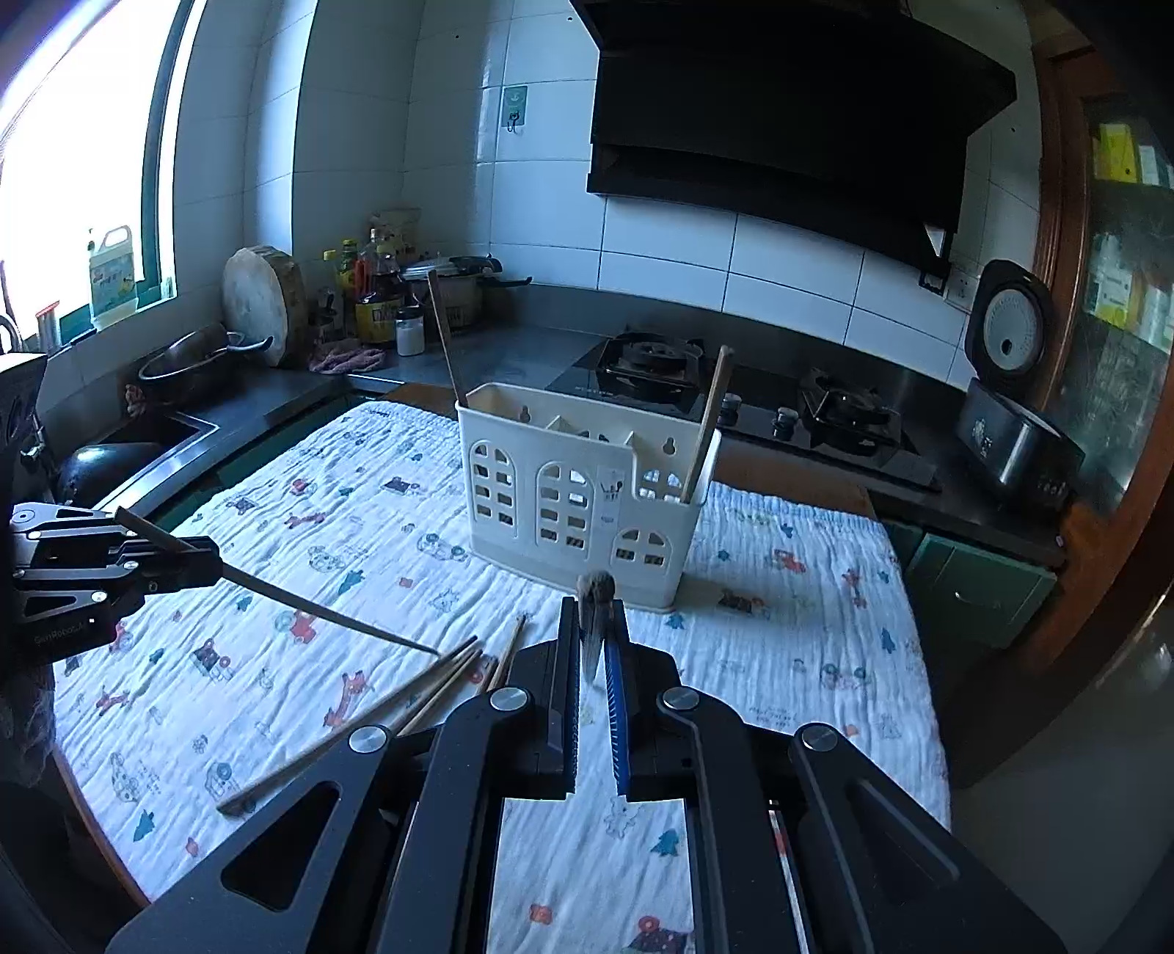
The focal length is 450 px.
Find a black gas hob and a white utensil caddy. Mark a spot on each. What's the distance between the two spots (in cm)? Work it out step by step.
Black gas hob: pixel (813, 415), depth: about 81.0 cm
White utensil caddy: pixel (572, 485), depth: about 31.8 cm
Gap in the image plane: about 49.0 cm
Depth gap = 81.0 - 31.8 = 49.2 cm
Total distance = sqrt(gap in the image plane^2 + depth gap^2) = sqrt(49.0^2 + 49.2^2) = 69.4 cm
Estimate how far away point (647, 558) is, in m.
0.34
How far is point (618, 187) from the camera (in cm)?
87.9
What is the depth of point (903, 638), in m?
0.34
